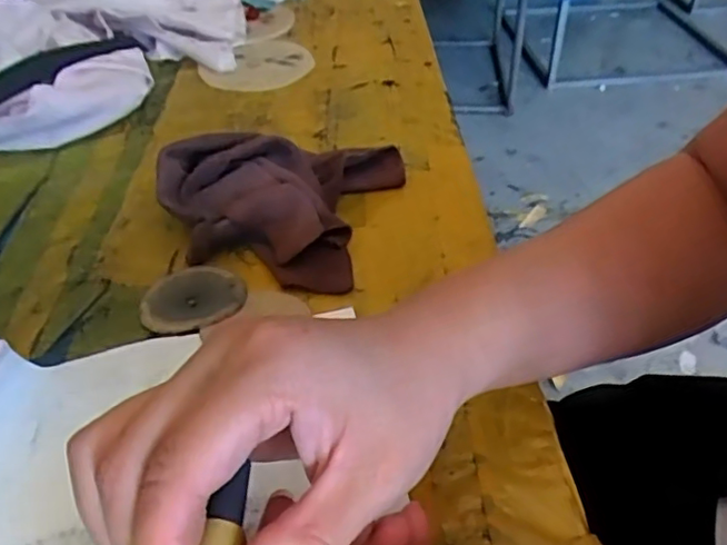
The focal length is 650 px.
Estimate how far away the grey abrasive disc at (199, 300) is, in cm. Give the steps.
Edges: (140, 319), (244, 281)
True size ≈ 6.4 cm
Apparent size = √((244 − 140)² + (319 − 281)²) = 111 px
Distance from the camera = focal length × true size / apparent size = 650 × 6.4 / 111 = 37.5 cm
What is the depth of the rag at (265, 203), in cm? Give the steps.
Edges: (157, 159), (405, 183)
True size ≈ 16.5 cm
Apparent size = √((405 − 157)² + (183 − 159)²) = 249 px
Distance from the camera = focal length × true size / apparent size = 650 × 16.5 / 249 = 43.1 cm
